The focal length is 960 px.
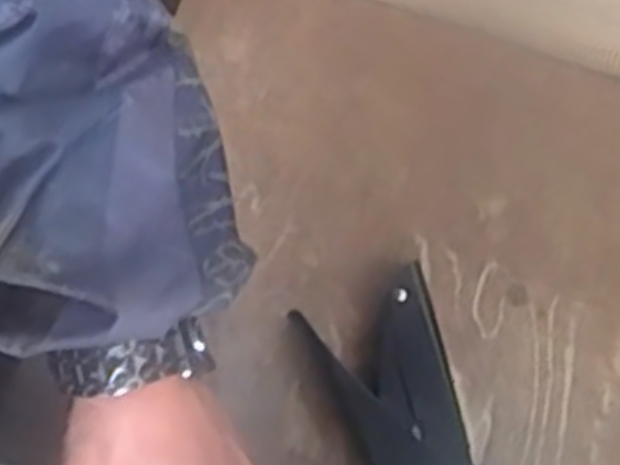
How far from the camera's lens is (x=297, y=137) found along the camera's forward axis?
55.9cm

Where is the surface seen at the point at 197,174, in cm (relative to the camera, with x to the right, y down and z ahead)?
(-4.4, -2.3, 38.2)

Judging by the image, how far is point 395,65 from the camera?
0.568m

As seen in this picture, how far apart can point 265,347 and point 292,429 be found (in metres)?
0.045

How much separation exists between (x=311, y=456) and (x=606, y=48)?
0.940ft

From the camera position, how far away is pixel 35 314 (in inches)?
14.03

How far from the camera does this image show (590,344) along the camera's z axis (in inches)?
20.70

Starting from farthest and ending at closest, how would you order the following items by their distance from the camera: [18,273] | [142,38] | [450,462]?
[450,462], [142,38], [18,273]

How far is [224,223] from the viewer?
377 millimetres

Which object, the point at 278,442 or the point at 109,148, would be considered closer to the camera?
the point at 109,148

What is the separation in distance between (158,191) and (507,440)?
0.248 m

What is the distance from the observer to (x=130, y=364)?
0.369 metres

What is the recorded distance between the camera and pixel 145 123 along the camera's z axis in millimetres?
367

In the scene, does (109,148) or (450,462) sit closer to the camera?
(109,148)

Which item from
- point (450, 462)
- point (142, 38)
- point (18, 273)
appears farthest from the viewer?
point (450, 462)

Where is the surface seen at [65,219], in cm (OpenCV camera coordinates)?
(-8.7, -0.5, 34.5)

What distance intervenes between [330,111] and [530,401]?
0.197m

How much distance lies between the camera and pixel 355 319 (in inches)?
20.86

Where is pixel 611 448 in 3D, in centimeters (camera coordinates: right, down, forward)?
(15.7, 11.2, 51.1)

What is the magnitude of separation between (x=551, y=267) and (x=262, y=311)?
0.531ft

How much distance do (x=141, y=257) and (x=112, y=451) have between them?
0.076 meters

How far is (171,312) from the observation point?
0.352m

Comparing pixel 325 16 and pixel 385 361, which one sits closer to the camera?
pixel 385 361
